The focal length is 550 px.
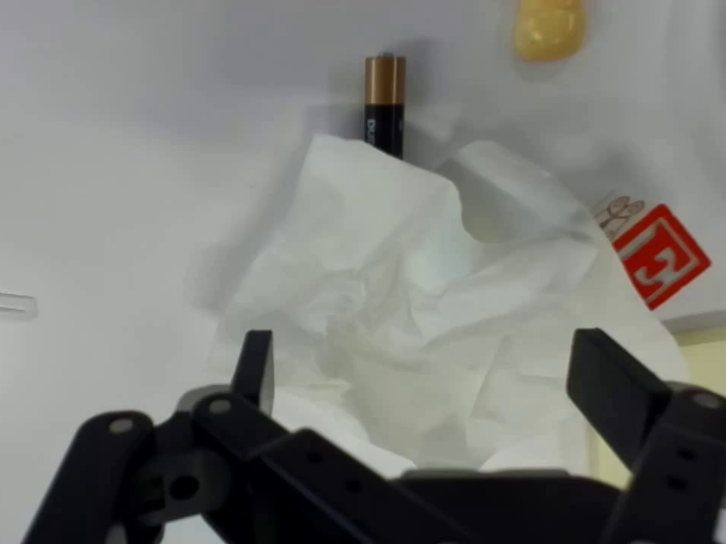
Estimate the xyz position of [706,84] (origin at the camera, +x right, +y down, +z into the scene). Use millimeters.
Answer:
(119, -66, 205)

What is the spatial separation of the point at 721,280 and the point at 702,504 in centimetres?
17.2

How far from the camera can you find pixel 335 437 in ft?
0.78

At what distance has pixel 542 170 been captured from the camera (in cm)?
21.1

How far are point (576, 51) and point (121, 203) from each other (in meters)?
0.17

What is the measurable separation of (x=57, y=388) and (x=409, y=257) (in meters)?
0.16

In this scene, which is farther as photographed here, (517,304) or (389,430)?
(389,430)

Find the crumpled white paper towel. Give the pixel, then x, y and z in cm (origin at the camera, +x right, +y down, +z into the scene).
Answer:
[376, 220], at (0.5, -1.8, 19.4)

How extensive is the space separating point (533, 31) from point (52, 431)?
0.25 meters

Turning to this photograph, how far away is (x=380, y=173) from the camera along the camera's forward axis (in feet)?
0.62

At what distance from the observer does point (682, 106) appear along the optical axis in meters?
0.21

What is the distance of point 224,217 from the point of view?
0.695ft

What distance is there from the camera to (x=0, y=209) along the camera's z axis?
0.21 m

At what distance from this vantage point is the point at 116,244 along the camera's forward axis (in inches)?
8.40

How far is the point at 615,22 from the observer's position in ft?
0.65

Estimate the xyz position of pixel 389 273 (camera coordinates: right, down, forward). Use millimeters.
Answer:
(9, 1, 201)

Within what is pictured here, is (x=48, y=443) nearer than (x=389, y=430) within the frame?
No
